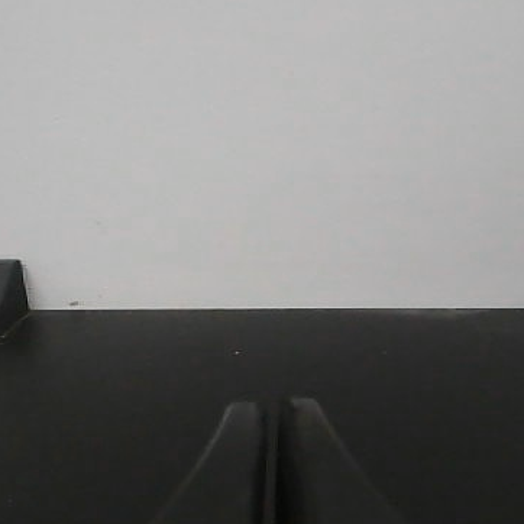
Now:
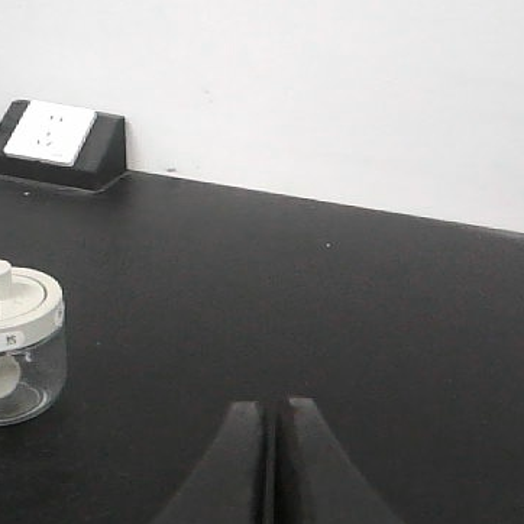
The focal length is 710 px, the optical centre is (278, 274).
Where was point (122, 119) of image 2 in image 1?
[17, 262]
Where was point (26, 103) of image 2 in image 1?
out of view
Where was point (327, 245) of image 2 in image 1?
[236, 352]
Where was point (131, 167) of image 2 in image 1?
[32, 307]
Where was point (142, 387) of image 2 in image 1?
out of view
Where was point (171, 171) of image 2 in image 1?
[74, 304]
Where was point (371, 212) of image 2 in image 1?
[275, 311]
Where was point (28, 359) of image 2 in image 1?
out of view
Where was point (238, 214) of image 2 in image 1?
[145, 337]
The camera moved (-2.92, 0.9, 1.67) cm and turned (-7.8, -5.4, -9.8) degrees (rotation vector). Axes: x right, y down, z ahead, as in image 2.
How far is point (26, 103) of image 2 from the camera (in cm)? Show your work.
Same point in image 1: out of view, so can't triangulate
Estimated depth ≈ 87.3 cm
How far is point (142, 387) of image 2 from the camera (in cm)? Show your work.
Same point in image 1: out of view, so can't triangulate
Estimated depth ≈ 50.1 cm
